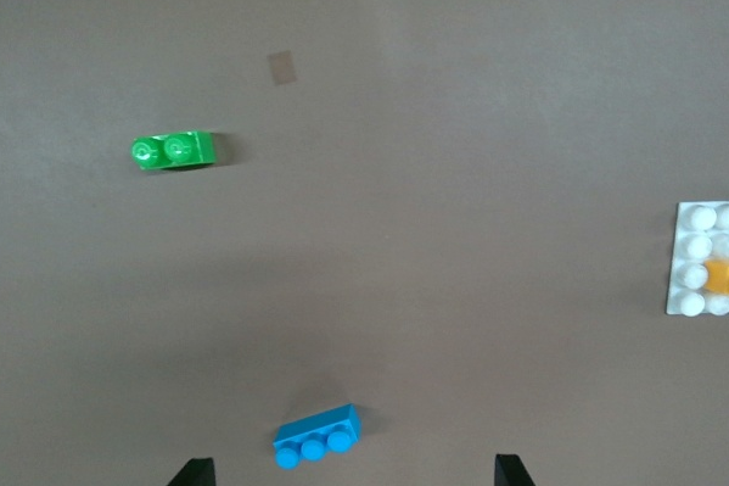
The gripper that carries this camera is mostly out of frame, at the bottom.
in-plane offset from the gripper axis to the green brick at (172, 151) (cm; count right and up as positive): [-19, 16]
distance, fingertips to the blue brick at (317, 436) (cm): 39
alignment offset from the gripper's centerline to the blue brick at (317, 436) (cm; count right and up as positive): [-7, -14]
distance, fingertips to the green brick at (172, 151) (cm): 39
